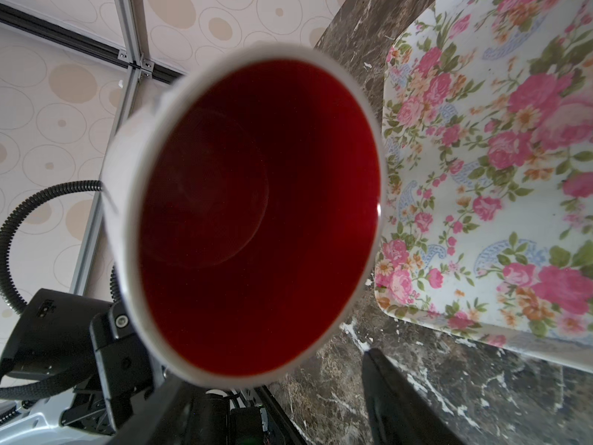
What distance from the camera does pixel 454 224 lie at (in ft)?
0.706

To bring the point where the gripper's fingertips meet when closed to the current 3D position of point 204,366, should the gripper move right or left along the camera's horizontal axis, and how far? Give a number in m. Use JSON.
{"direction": "left", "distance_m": 0.017}

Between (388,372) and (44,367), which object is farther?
(44,367)

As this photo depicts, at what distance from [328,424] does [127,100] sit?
84.3 centimetres

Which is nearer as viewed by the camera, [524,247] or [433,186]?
[524,247]

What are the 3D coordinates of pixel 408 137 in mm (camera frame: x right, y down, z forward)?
(121, -87, 276)

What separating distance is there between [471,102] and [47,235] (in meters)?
0.858

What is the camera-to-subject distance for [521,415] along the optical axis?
0.532 feet

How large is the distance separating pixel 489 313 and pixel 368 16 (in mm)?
421

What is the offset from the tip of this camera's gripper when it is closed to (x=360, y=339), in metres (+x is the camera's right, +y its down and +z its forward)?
(0.079, 0.078, 0.201)

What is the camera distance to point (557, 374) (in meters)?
0.152

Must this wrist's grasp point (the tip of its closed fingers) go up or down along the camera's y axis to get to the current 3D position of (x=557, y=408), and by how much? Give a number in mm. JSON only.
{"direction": "down", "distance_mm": 49}

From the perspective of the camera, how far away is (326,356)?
13.64 inches

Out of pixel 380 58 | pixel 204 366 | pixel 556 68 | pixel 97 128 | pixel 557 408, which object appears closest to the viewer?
pixel 204 366

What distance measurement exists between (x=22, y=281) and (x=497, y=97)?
2.985 ft

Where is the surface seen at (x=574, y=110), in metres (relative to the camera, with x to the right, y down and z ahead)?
(0.171, -0.065, 0.160)

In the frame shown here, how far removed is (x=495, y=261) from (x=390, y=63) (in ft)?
0.796

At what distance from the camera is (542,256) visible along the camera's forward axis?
0.163 meters

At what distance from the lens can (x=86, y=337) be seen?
0.605ft

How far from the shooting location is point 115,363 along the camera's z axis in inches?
5.61

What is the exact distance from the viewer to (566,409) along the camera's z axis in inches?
5.75

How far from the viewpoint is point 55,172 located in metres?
0.607

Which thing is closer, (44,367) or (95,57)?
(44,367)

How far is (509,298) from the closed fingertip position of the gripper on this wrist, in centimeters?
16.8

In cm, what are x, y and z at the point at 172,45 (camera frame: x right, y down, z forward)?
(-33.8, -45.2, 65.6)

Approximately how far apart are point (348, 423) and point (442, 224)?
0.767 feet

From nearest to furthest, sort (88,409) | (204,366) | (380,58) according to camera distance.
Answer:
(204,366) < (88,409) < (380,58)
